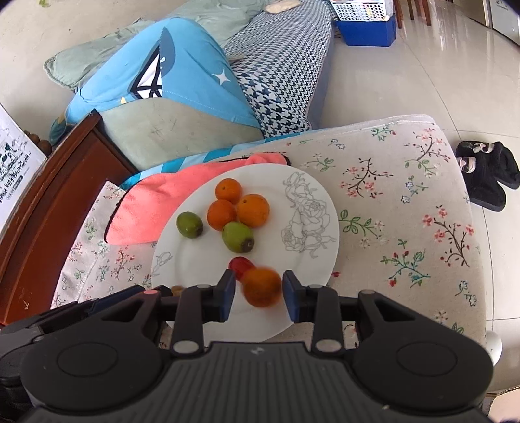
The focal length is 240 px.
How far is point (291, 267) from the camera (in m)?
0.203
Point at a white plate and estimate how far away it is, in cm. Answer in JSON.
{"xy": [300, 204], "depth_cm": 23.3}
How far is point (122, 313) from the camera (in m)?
0.071
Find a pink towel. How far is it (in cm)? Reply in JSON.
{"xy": [139, 219], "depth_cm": 32.2}
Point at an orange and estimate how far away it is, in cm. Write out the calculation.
Location: (252, 207)
Edge pixels: (238, 201), (267, 218)
Size in pixels = √((267 - 238)² + (218 - 201)²) = 34 px
Real size ≈ 3.3 cm
Distance = focal length × real size / size in pixels = 240 × 3.3 / 34 = 23.3 cm
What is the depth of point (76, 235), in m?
0.378
